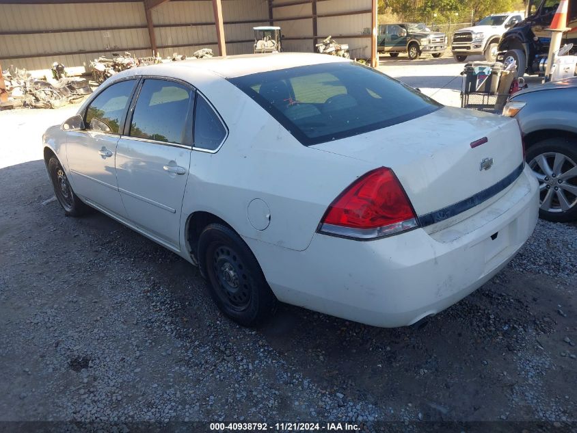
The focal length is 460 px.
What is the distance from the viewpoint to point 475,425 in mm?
2221

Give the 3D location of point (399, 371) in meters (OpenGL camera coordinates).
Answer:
(0.62, -0.87, -2.60)

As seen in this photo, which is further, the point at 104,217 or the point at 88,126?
the point at 104,217

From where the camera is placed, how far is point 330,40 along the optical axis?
21955 millimetres

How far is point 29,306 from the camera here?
352cm

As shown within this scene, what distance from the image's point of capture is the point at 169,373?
2.71 metres

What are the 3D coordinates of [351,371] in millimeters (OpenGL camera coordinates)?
(354, -878, -2625)

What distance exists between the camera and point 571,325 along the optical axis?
2835 mm

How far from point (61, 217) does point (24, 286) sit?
5.36 feet

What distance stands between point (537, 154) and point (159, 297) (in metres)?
3.44

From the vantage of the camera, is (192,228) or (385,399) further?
(192,228)

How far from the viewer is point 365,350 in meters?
2.79

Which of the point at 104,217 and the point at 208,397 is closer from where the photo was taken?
the point at 208,397

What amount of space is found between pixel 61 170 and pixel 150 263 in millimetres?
1863

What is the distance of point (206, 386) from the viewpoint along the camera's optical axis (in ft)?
8.49

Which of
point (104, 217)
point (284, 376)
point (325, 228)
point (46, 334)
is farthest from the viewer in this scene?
point (104, 217)

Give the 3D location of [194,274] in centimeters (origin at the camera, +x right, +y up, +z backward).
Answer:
(-78, -48, -383)

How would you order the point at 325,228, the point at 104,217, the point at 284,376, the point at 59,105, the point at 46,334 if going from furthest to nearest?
the point at 59,105, the point at 104,217, the point at 46,334, the point at 284,376, the point at 325,228

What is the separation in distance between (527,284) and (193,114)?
102 inches

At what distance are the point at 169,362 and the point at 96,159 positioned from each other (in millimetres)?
2115

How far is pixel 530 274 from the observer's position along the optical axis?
3.42 metres

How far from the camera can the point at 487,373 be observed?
8.29 ft

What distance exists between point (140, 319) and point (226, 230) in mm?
1041
